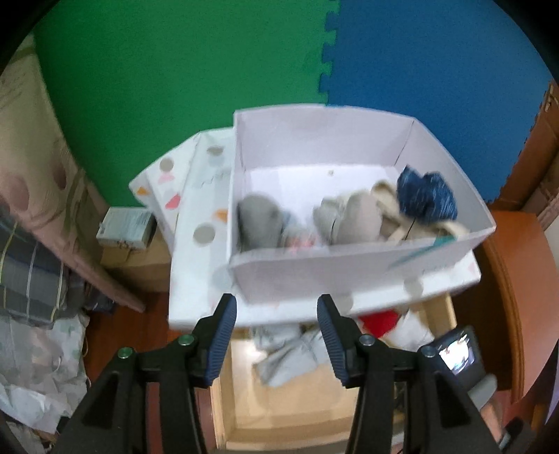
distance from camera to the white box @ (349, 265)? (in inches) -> Around 7.0 in.
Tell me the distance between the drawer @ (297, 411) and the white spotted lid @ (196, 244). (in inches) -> 12.5 in
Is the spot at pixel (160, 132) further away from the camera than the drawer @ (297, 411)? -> Yes.
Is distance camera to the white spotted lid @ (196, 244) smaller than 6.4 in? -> No.
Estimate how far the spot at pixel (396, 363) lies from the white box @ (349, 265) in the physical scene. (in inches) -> Best guess: 4.6 in.
